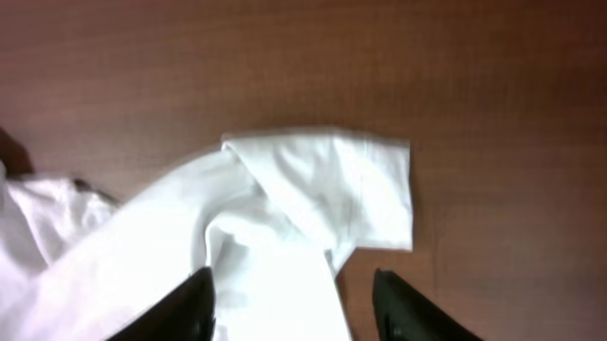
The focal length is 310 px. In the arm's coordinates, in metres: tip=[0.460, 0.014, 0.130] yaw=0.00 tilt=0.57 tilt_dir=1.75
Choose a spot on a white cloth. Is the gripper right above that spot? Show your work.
White cloth: at (264, 212)
Going straight down, the gripper lands at: (322, 239)
Error right in the image ≈ -0.045 m
Error up in the image ≈ 0.019 m
Image right, in the arm's axes = (cos(yaw), sin(yaw)) = (cos(0.00), sin(0.00)) = (1.000, 0.000)
Image up, in the arm's axes = (-sin(yaw), cos(yaw)) = (0.000, 1.000)
Move = error right × image right + error up × image up = -0.045 × (1.000, 0.000) + 0.019 × (0.000, 1.000) = (-0.045, 0.019) m
New position = tip + move = (0.460, 0.014) + (-0.045, 0.019) = (0.415, 0.033) m
Distance to move = √((-0.045)² + 0.019²) = 0.049 m
Lined up (within 0.02 m)? 0.049 ≥ 0.02, so no
